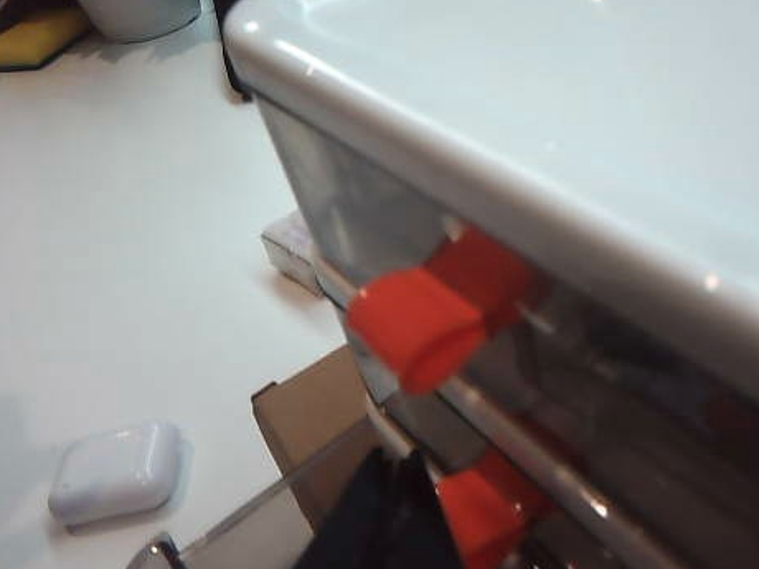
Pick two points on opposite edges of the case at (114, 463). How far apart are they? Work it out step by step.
Actual size ≈ 4.2 cm
Opposite edges: (106, 430), (127, 517)
Size in the image = √((127 - 106)² + (517 - 430)²) = 89 px
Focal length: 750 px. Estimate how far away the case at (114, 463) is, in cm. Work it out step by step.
Depth = focal length · actual size / size in the image = 750 · 4.2 / 89 = 35.4 cm
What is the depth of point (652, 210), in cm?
7.1
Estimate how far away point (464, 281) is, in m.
0.104
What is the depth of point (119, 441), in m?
0.357
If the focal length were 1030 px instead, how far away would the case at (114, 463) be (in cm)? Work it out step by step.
Depth = focal length · actual size / size in the image = 1030 · 4.2 / 89 = 48.6 cm
